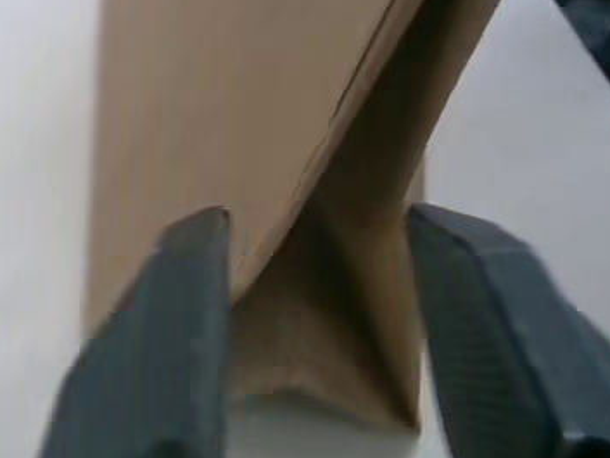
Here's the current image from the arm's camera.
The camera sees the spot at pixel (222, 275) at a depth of 77 mm.
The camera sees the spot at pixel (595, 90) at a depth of 369 mm.
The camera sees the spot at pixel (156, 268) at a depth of 75 mm.
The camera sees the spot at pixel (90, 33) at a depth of 278 mm.
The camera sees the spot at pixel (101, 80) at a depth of 256 mm.
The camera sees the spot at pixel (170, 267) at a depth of 75 mm.
